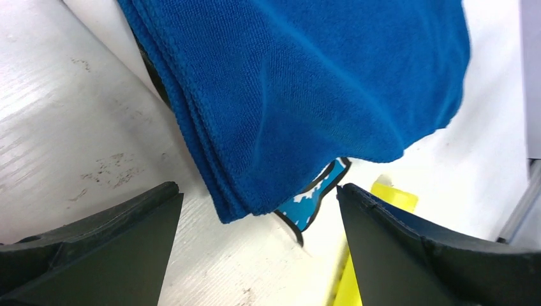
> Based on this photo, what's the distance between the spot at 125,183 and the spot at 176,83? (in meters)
0.069 m
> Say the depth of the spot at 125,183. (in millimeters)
151 mm
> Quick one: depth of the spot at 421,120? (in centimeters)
24.1 cm
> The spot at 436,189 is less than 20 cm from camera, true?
no
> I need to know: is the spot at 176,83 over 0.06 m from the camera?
yes
